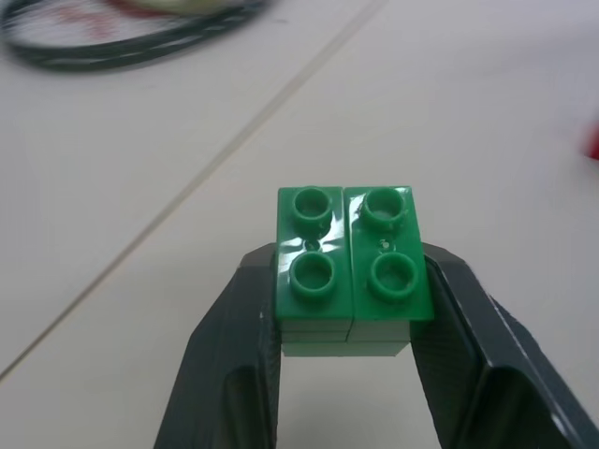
Operator: Quick one: the point at <79, 322> or the point at <172, 200>, which is farther out from the camera?
Robot: The point at <172, 200> is the farther one.
Operator: Quick one: the point at <62, 341> or the point at <387, 192>, which is farther out from the camera?
Robot: The point at <62, 341> is the farther one.
Operator: Quick one: the point at <58, 319> or the point at <343, 205>, which is farther out from the camera?
Robot: The point at <58, 319> is the farther one.
Operator: how about the point at <236, 330>, is it farther than 50 mm from the camera
Yes or no?
Robot: Yes.
